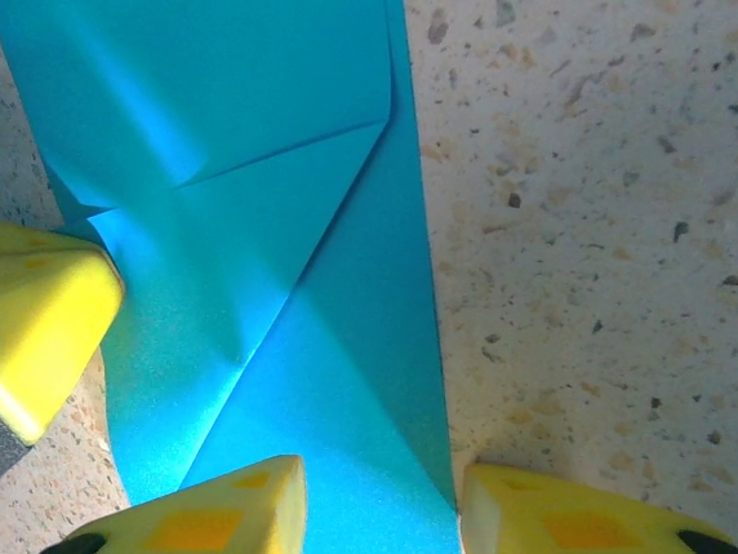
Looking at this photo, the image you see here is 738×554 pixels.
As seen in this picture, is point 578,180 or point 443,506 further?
point 443,506

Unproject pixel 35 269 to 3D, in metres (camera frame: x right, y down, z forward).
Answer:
(-0.069, -0.002, 0.105)

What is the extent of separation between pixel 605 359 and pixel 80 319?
104mm

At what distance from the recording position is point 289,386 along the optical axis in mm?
105

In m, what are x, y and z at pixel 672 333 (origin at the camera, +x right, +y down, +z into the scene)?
(0.042, 0.008, 0.068)

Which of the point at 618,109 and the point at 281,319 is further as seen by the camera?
the point at 281,319

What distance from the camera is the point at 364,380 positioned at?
0.096 meters

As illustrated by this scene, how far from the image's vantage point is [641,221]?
0.067 metres

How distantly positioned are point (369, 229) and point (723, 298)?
0.053 m

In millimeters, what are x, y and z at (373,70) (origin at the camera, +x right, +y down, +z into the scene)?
(1, -33, 81)

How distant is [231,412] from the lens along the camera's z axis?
0.116 m

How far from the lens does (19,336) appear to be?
3.77 inches

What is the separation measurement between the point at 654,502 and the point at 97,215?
0.425 feet

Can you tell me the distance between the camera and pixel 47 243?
117 mm

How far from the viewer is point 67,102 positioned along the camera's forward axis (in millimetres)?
120

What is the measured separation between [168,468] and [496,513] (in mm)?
99

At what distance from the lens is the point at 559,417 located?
3.09 inches

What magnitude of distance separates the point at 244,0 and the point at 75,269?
0.065 metres

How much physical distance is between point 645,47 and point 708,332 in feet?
0.124

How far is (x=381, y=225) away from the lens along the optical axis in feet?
0.283

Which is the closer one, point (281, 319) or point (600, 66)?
point (600, 66)
